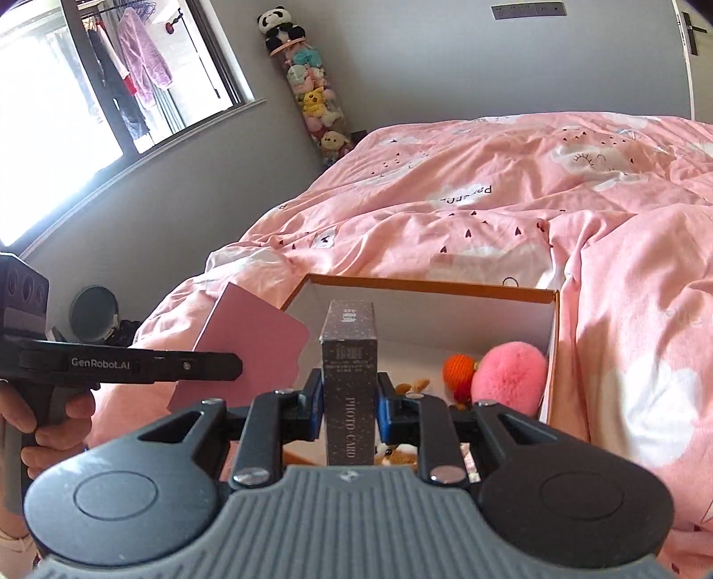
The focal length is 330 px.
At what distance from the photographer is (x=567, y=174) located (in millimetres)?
560

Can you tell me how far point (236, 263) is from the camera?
592mm

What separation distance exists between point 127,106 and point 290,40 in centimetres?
120.0

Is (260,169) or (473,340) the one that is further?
(260,169)

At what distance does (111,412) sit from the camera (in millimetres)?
315

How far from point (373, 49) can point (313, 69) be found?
40.6 centimetres

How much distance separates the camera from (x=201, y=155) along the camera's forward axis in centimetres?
151.3

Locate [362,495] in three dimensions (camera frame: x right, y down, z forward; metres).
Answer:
(0.002, 0.033, 0.050)

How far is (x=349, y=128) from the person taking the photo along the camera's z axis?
217.5 centimetres

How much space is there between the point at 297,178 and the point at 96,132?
133.2 cm

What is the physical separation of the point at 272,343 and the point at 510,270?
13.70 inches

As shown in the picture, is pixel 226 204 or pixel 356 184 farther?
pixel 226 204

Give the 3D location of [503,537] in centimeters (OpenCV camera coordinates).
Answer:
(2.3, 3.6, 3.7)

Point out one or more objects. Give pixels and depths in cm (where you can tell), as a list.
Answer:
- pink pompom (508, 374): 27.1 cm
- orange knitted toy (459, 370): 33.7 cm
- dark photo card box (350, 379): 11.4 cm
- window (67, 112)

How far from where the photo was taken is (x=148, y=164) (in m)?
1.275

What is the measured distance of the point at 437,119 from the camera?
6.074 feet

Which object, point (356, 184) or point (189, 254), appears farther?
point (189, 254)

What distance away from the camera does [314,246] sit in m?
0.706
